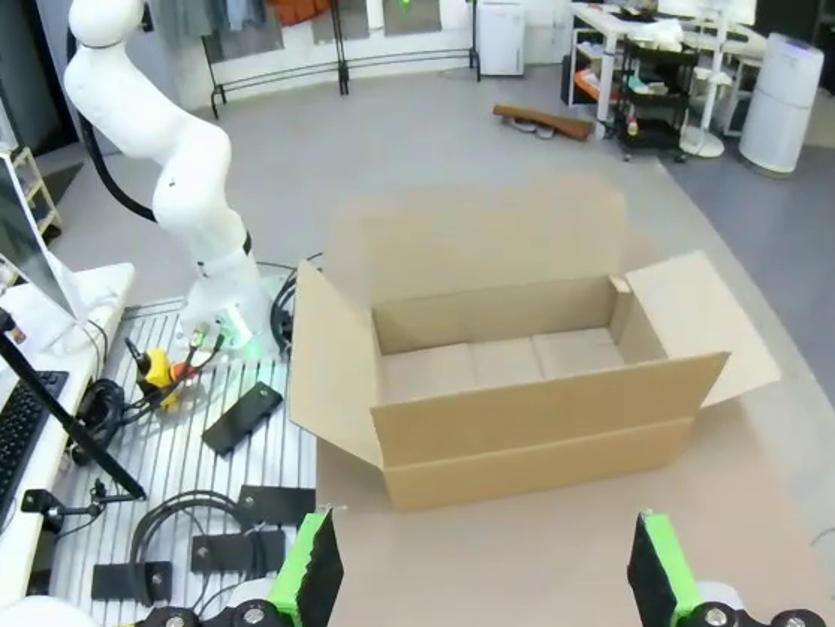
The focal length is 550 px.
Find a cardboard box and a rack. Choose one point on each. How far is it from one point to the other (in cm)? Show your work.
Cardboard box: at (505, 364), depth ≈ 76.0 cm
Rack: at (654, 84), depth ≈ 262.8 cm
Gap in the image plane ≈ 189.7 cm
Depth gap = 262.8 − 76.0 = 186.8 cm
Straight-line distance = √(gap in the image plane² + depth gap²) = √(189.7² + 186.8²) = 266.2 cm
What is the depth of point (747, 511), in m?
0.60
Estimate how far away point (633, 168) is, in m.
2.80
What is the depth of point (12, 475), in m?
0.70
